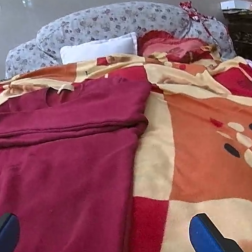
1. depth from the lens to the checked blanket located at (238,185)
The camera is 22.6 cm from the checked blanket located at (238,185).
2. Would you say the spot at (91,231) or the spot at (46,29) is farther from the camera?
My answer is the spot at (46,29).
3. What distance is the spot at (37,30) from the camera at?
Looks like 141.8 cm.
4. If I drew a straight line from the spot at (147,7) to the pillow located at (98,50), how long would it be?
40.1 cm
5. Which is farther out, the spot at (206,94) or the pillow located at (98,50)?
The pillow located at (98,50) lies farther out.
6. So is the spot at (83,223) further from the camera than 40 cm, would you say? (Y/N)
N
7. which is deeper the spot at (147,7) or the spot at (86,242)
The spot at (147,7) lies farther out.
